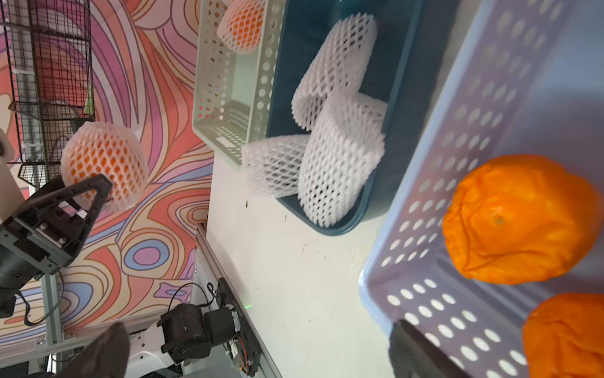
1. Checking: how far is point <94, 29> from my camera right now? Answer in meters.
Roughly 0.485 meters.
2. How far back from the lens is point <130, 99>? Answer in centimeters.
Somewhere near 56.9 centimeters.
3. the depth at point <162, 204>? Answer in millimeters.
It's about 702 millimeters away.
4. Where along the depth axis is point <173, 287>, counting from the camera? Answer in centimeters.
Depth: 82.1 centimeters.
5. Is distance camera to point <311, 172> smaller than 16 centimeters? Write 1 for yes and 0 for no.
0
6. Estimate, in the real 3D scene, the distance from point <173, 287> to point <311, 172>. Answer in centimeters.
approx 77.8 centimeters
